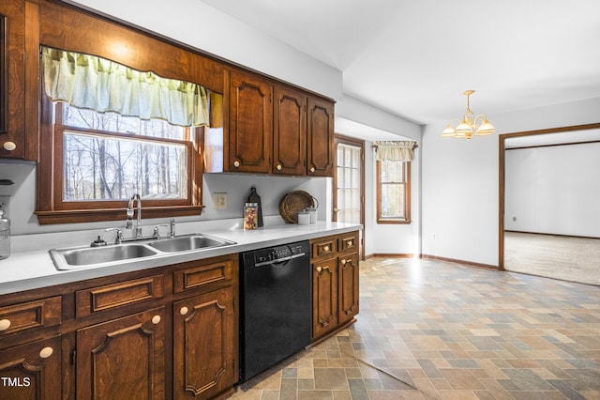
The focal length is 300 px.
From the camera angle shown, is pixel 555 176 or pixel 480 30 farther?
pixel 555 176

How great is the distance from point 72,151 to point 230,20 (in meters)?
1.38

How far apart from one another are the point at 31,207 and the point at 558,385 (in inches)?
133

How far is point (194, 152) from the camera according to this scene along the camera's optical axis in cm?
241

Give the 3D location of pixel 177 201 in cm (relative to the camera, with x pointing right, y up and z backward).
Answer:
(-93, -1, -231)

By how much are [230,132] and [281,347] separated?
5.17 ft

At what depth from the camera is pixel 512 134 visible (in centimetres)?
464

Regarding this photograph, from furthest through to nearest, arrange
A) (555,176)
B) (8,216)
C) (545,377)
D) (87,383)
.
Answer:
(555,176) > (545,377) > (8,216) > (87,383)

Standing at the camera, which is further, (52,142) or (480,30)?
(480,30)

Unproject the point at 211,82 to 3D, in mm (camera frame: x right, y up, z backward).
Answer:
(-614, 815, -2098)

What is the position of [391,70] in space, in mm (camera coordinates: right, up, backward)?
(955, 1347, -3164)

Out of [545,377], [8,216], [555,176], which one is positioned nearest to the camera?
[8,216]

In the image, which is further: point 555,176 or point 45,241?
point 555,176

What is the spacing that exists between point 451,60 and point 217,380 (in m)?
3.27

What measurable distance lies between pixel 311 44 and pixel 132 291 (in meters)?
2.29

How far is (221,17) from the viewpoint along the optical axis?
2.13m

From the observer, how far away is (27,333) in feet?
3.81

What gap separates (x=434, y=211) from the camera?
5.51 m

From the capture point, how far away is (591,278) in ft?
14.3

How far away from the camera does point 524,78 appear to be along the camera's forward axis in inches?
130

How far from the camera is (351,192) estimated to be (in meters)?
5.11

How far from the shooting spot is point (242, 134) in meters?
2.28

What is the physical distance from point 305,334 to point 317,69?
2.33m
